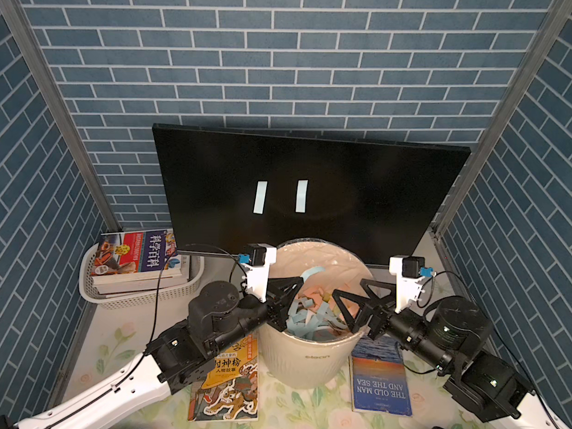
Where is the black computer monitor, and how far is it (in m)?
(265, 188), 0.734 m
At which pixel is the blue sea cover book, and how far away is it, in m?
(379, 383), 0.864 m
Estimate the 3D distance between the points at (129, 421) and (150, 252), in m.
0.451
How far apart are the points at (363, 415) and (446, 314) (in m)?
0.473
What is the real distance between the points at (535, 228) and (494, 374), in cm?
55.2
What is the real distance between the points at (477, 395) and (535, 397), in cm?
7.5
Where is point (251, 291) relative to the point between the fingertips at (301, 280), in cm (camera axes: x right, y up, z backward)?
-9.2, -1.7, 4.4
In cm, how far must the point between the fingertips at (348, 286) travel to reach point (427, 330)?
16.1
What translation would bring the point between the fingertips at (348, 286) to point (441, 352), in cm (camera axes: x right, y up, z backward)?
10.9, -8.9, 12.4
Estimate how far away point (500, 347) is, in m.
0.966
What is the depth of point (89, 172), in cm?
104.4
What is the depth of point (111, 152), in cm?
102.6
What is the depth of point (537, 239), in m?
0.826
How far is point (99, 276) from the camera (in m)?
0.950
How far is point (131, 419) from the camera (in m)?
0.822
